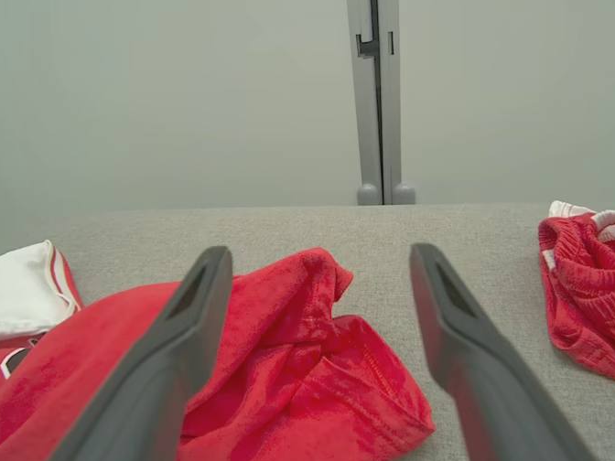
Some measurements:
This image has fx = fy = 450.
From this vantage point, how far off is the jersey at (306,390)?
0.244 meters.
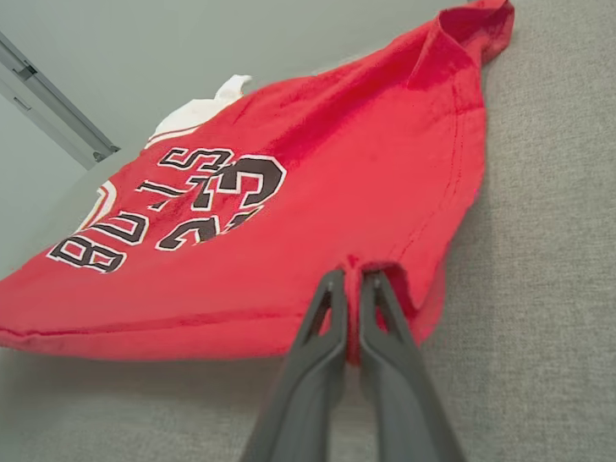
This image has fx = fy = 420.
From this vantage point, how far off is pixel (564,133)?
0.202 meters.
